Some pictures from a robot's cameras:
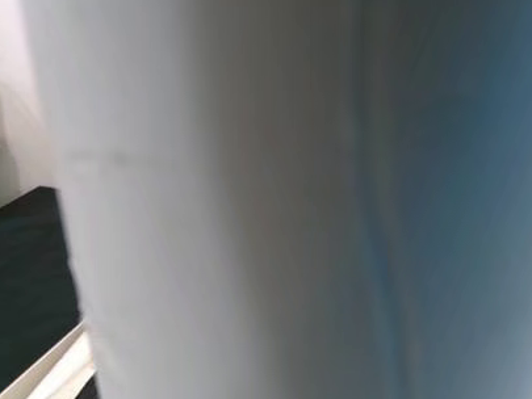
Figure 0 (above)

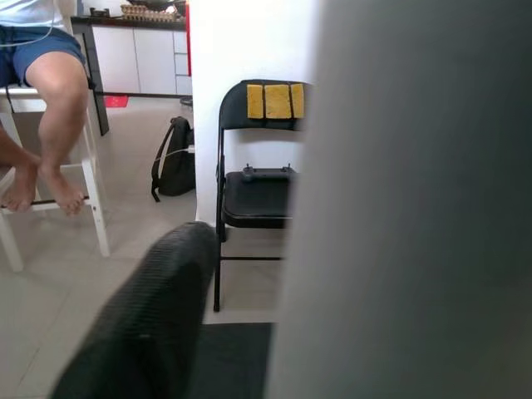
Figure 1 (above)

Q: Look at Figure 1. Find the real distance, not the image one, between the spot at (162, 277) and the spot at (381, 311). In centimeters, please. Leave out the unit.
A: 4.2
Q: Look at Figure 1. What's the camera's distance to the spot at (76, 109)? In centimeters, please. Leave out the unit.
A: 102.8
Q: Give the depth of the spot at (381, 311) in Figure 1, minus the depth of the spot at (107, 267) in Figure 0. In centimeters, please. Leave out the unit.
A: -2.6
